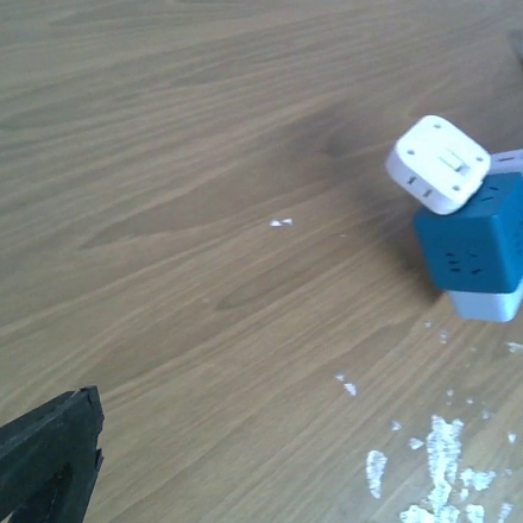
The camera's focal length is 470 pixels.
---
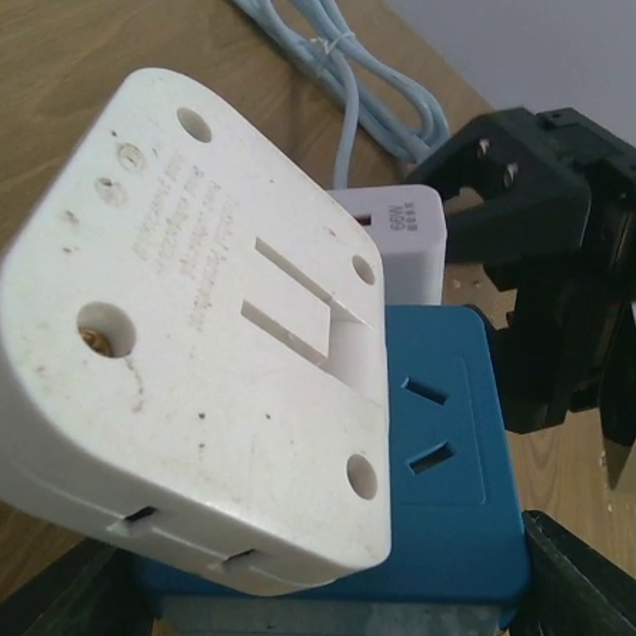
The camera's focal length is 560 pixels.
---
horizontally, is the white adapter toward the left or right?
left
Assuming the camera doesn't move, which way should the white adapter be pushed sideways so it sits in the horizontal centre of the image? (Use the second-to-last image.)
left
